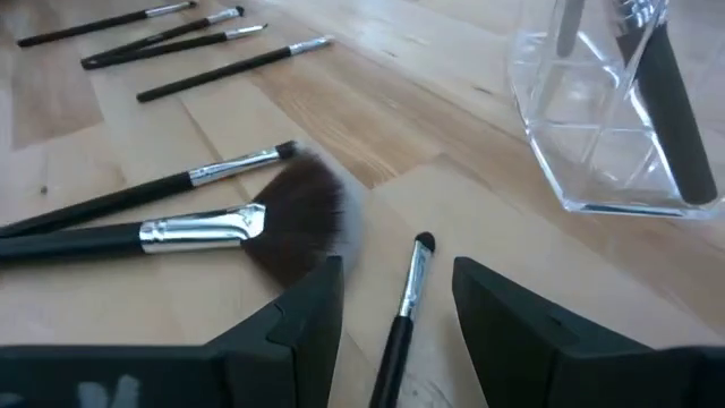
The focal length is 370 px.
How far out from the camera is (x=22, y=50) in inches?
11.82

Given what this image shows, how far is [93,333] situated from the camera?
118mm

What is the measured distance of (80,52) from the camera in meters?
0.29

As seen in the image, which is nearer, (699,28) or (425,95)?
(425,95)

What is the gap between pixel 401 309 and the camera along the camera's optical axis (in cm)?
11.6

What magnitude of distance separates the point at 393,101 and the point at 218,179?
10.4 centimetres

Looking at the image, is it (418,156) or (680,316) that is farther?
(418,156)

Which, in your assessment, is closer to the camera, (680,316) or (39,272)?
(680,316)

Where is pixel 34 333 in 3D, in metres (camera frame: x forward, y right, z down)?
(0.120, -0.108, 0.042)

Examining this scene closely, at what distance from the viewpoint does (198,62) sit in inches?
10.28

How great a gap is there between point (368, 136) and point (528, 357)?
0.450ft

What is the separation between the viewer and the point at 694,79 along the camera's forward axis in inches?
8.08

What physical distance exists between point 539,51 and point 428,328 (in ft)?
0.68

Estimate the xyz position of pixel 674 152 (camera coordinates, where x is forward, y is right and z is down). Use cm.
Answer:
(12.6, 10.8, -1.8)

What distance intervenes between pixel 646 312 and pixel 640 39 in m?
0.09

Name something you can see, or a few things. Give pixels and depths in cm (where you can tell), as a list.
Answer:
- clear container (607,113)
- slim brush (404,297): 12.0 cm
- fan-headed brush (204,231): 13.5 cm

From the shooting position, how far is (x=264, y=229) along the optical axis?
13.4 cm

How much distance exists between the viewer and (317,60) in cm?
25.2
